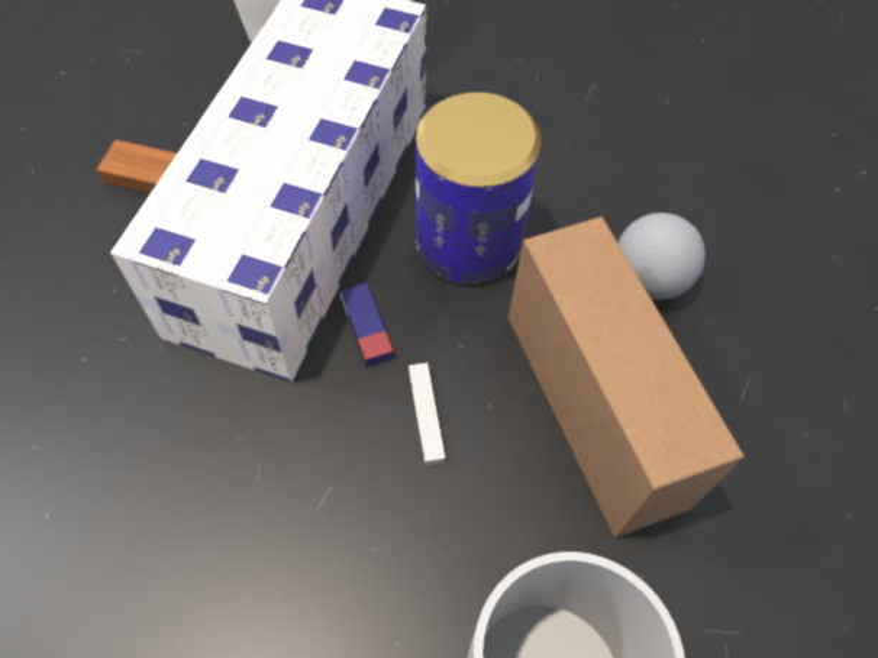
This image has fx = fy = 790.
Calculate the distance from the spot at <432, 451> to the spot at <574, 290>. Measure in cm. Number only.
13
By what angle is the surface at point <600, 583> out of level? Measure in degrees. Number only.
89
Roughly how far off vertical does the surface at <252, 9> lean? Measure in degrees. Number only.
8
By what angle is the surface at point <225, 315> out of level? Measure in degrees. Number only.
90
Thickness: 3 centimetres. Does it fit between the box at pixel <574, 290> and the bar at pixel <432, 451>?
Yes.
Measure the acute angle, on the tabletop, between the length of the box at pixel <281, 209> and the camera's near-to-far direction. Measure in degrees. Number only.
17
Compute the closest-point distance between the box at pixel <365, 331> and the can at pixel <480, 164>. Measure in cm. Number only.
4
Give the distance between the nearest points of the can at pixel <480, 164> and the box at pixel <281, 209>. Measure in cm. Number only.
4
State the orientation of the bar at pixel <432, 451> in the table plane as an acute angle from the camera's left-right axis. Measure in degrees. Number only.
80
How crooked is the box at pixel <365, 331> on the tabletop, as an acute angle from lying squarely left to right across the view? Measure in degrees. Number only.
70
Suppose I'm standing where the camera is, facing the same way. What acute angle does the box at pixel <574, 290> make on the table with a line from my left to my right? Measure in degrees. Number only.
69
